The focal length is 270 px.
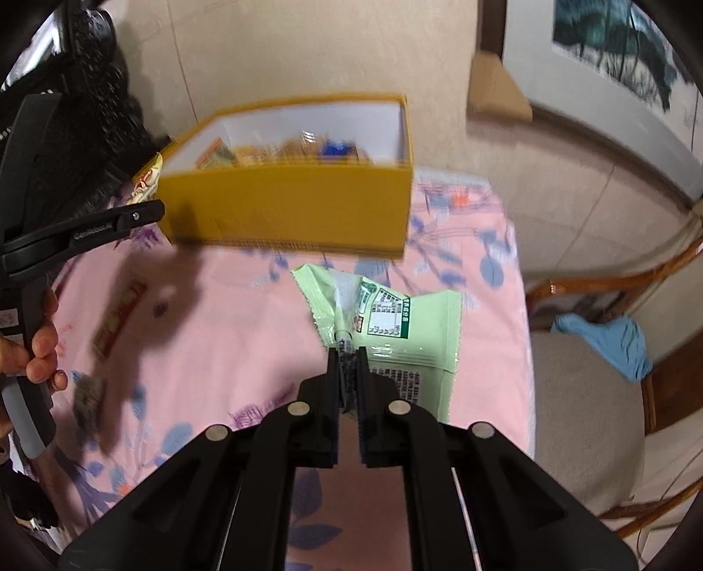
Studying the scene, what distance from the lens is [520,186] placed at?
1.295ft

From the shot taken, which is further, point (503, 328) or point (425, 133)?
point (425, 133)

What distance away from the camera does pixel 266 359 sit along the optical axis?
23.0 cm

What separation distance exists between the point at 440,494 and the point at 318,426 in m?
0.040

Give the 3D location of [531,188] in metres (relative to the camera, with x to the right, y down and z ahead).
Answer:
(0.336, -0.181, 0.389)

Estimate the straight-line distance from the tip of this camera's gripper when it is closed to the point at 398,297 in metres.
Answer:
0.048

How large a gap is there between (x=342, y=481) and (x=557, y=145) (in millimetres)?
544

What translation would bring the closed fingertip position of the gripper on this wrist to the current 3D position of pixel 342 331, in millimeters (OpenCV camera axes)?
(-4, -16, -4)

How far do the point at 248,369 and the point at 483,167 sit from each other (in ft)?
1.499

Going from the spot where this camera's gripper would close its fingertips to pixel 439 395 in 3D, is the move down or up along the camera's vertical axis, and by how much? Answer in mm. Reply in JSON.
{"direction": "down", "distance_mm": 20}

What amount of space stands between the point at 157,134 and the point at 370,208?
0.538 metres

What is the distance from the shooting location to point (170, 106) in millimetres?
356

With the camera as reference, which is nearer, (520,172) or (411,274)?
(411,274)

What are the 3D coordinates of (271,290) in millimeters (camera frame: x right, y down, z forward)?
(-81, 4, 275)

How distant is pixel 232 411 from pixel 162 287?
193 mm

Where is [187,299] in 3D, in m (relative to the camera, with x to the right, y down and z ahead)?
(-0.187, 0.014, 0.273)

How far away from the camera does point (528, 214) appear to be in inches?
17.07

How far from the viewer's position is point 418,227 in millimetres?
321

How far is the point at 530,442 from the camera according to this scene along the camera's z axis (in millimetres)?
163

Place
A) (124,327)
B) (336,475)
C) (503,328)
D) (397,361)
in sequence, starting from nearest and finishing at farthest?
(397,361), (336,475), (503,328), (124,327)

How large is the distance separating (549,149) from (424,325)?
0.427 m

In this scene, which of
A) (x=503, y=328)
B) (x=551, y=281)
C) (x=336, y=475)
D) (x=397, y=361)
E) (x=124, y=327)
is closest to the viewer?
(x=397, y=361)

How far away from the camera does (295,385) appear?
21.5 cm

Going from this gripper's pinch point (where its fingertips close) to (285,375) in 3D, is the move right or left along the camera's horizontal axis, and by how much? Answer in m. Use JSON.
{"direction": "left", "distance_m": 0.056}

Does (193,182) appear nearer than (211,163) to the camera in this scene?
Yes

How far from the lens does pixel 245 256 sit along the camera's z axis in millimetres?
307

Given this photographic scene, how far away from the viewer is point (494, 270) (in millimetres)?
275
